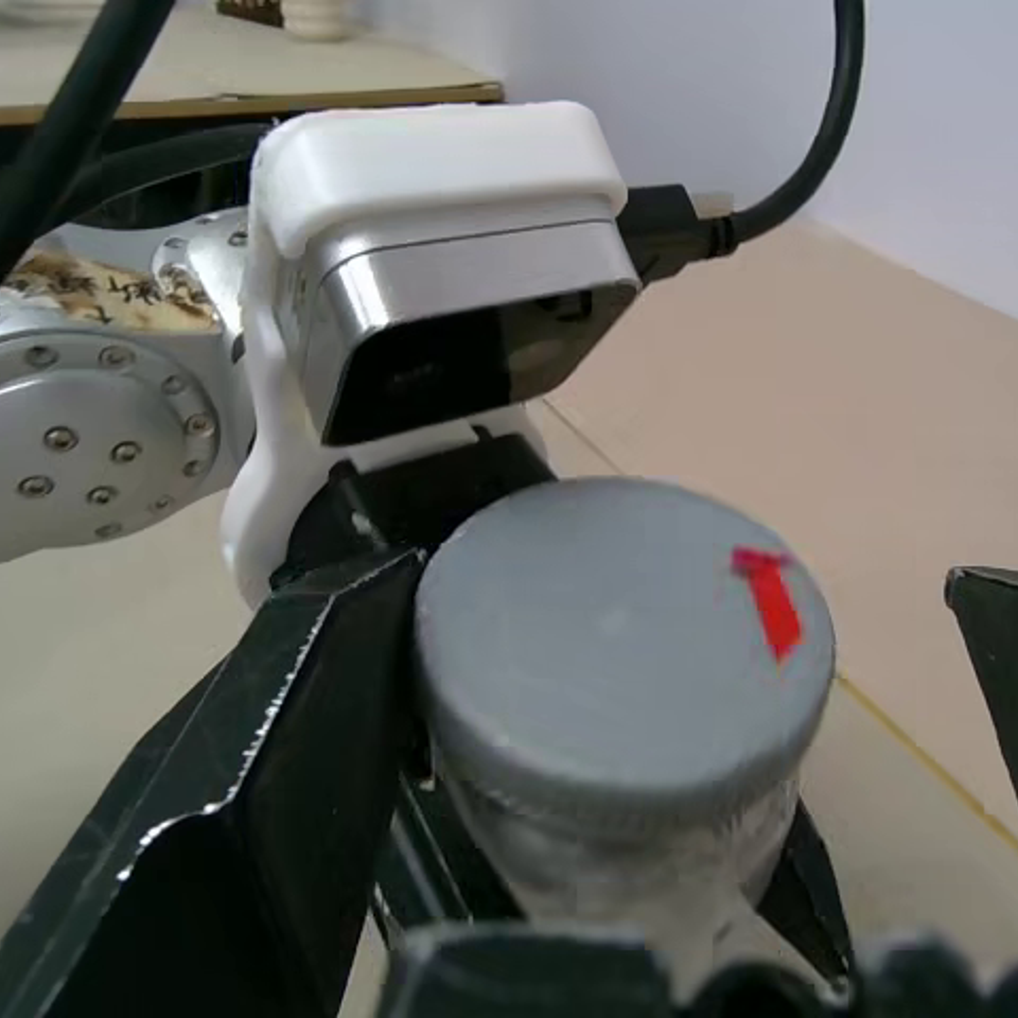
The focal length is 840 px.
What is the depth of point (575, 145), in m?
0.11
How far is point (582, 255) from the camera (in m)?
0.10
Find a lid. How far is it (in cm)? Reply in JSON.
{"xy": [626, 639], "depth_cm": 9.0}
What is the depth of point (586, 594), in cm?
9.4
